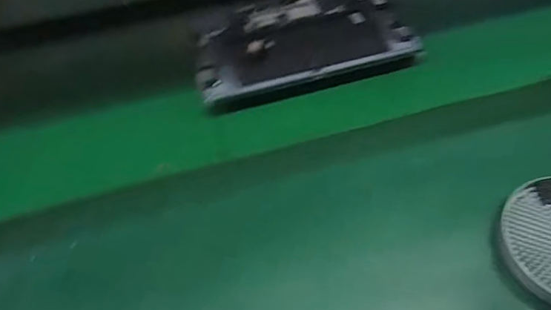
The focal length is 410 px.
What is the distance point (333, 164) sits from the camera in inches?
15.21

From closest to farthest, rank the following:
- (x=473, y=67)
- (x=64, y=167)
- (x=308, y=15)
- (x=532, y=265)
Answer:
(x=532, y=265), (x=473, y=67), (x=308, y=15), (x=64, y=167)

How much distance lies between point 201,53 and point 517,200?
14.86 inches

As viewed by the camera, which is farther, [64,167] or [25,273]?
[64,167]

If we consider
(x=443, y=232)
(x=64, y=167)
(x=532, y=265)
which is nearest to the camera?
(x=532, y=265)

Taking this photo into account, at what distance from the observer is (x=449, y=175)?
0.370m

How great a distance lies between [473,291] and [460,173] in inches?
4.17

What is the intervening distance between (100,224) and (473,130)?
358 millimetres

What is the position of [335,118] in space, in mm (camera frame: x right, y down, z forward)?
(66, -40, 447)

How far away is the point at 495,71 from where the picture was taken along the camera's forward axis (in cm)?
44.4

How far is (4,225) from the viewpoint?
15.65 inches

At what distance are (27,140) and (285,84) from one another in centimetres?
35.6

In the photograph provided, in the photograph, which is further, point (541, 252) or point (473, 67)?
point (473, 67)

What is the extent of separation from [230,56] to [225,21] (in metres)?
0.067

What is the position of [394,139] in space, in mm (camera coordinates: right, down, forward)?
(116, -16, 395)

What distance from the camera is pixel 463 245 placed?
34.2 centimetres

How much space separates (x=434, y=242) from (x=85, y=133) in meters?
0.474

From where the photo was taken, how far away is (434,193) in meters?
0.367

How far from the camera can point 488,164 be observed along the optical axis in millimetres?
365

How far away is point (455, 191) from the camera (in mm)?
362

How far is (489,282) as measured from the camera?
0.323m

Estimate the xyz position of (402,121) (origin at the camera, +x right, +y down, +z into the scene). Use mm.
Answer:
(127, -33, 403)

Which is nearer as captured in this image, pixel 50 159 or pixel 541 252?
pixel 541 252
